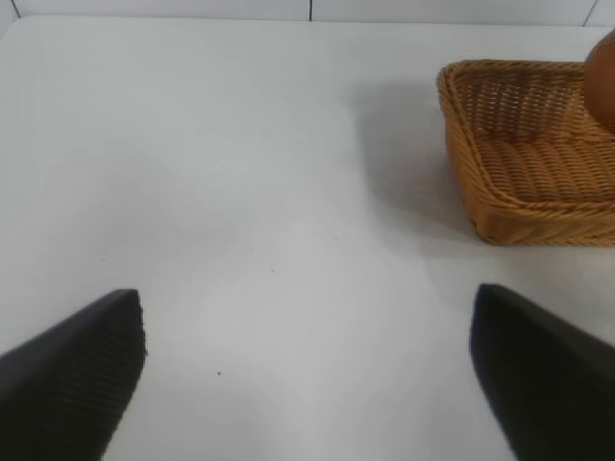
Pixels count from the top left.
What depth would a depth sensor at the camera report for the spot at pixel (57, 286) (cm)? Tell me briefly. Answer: The spot at pixel (57, 286) sits about 41.0 centimeters away.
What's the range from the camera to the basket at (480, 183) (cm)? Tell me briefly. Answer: 39.1 centimeters from the camera.
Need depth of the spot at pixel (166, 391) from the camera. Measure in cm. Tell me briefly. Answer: It's 36.2 centimeters away.
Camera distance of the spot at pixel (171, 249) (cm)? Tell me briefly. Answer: Maybe 43.8 centimeters.
